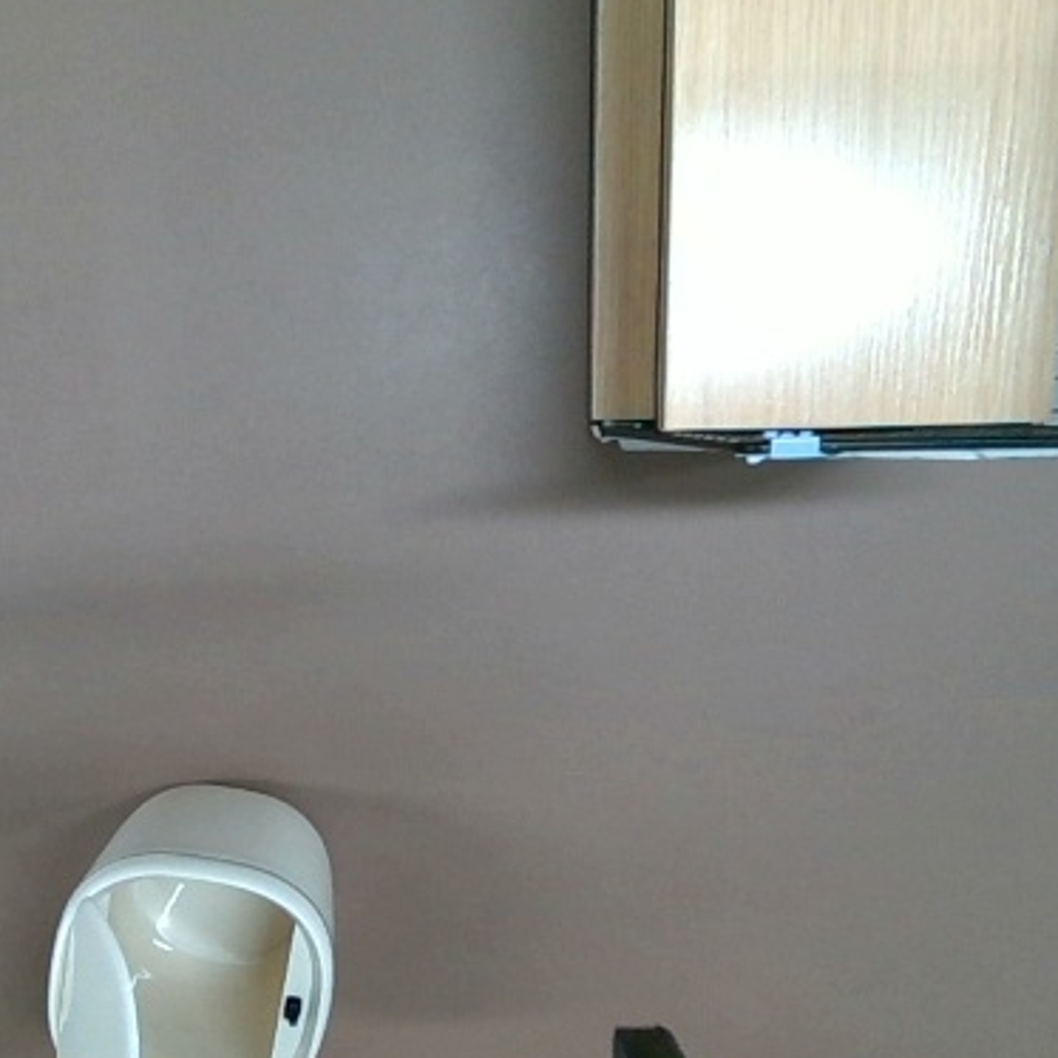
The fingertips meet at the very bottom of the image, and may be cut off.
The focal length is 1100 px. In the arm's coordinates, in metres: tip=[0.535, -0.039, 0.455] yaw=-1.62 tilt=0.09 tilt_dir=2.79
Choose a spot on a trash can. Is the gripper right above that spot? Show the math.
Trash can: at (231, 858)
Spot straight below the gripper: (377, 568)
Error right in the image ≈ -0.068 m
Error up in the image ≈ -0.119 m
Image right, in the arm's axes = (cos(yaw), sin(yaw)) = (cos(-1.62), sin(-1.62)) = (-0.049, -0.999)
Image up, in the arm's axes = (-sin(yaw), cos(yaw)) = (0.999, -0.049)
Move = error right × image right + error up × image up = -0.068 × (-0.049, -0.999) + (-0.119) × (0.999, -0.049) = (-0.116, 0.074) m
Target = tip + move = (0.535, -0.039) + (-0.116, 0.074) = (0.419, 0.035) m
Length of the move = √((-0.116)² + 0.074²) = 0.138 m
Lined up (within 0.02 m)? 0.138 ≥ 0.02, so no
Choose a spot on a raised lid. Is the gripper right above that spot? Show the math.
Raised lid: at (97, 1053)
Spot straight below the gripper: (377, 568)
Error right in the image ≈ -0.121 m
Error up in the image ≈ -0.186 m
Image right, in the arm's axes = (cos(yaw), sin(yaw)) = (cos(-1.62), sin(-1.62)) = (-0.049, -0.999)
Image up, in the arm's axes = (-sin(yaw), cos(yaw)) = (0.999, -0.049)
Move = error right × image right + error up × image up = -0.121 × (-0.049, -0.999) + (-0.186) × (0.999, -0.049) = (-0.180, 0.130) m
Target = tip + move = (0.535, -0.039) + (-0.180, 0.130) = (0.355, 0.091) m
Length of the move = √((-0.180)² + 0.130²) = 0.222 m
Lined up (within 0.02 m)? 0.222 ≥ 0.02, so no
